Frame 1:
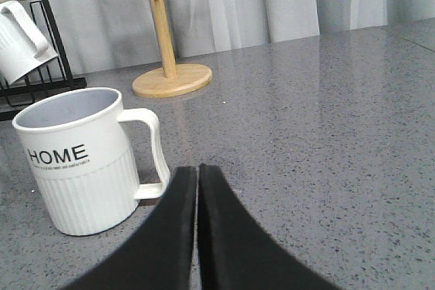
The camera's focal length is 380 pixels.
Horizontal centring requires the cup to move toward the right.
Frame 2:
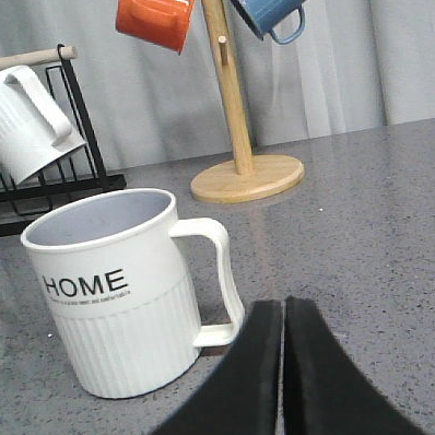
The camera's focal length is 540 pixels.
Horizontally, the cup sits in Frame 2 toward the left.
